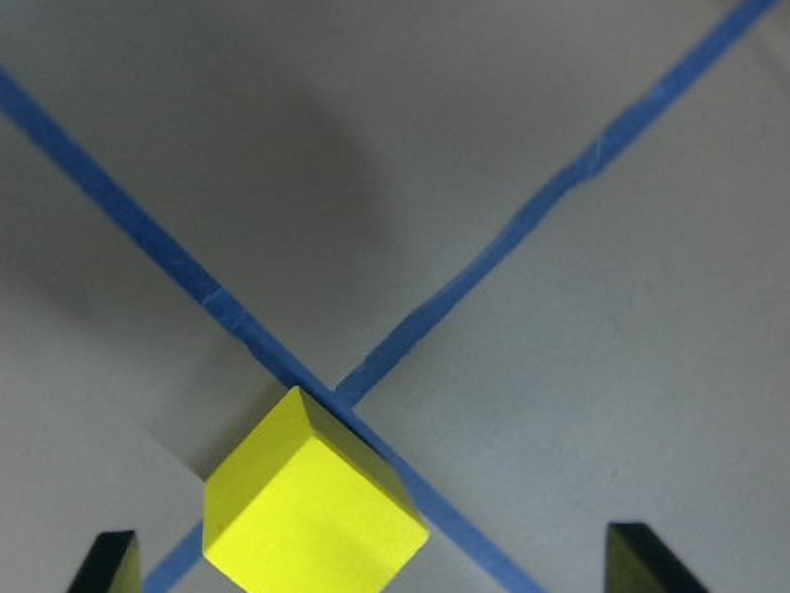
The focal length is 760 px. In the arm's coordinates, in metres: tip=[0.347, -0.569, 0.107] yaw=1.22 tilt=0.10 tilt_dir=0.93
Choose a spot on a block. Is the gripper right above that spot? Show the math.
Block: pixel (311, 521)
Where the gripper would land: (328, 432)
Offset right in the picture: about -0.006 m
Offset up in the picture: about -0.024 m
Picture right, in the arm's axes = (cos(yaw), sin(yaw)) = (cos(1.22), sin(1.22)) = (0.344, 0.939)
Picture up, in the arm's axes = (-sin(yaw), cos(yaw)) = (-0.939, 0.344)
Move = offset right * picture right + offset up * picture up = -0.006 * (0.344, 0.939) + (-0.024) * (-0.939, 0.344) = (0.020, -0.014) m
New position = tip + move = (0.347, -0.569) + (0.020, -0.014) = (0.367, -0.583) m
Length of the move = sqrt(0.020^2 + (-0.014)^2) = 0.024 m
Lined up (within 0.02 m)? 0.024 >= 0.02, so no
